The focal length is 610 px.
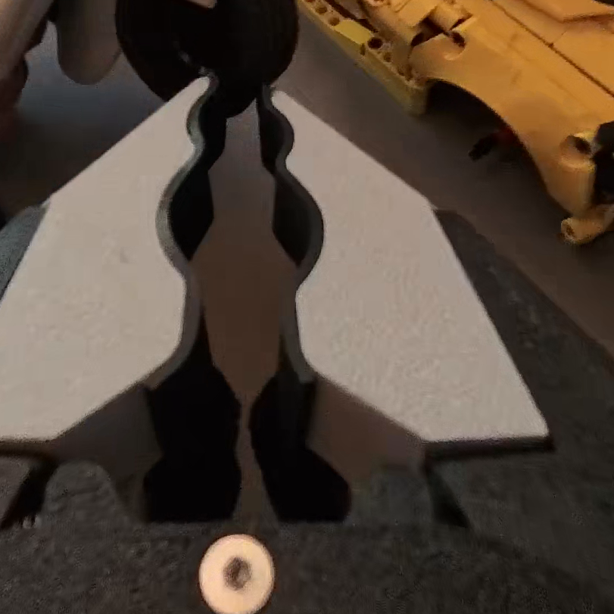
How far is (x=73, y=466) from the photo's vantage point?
0.212 ft

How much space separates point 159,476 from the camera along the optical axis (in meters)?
0.19

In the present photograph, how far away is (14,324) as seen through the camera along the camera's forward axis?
0.250 feet

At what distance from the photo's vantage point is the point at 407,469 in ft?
0.22

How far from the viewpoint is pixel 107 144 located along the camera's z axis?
0.23 m

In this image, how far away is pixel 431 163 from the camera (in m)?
0.22

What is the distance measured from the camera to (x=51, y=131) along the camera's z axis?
22.9 centimetres

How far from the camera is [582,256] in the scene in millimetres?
209
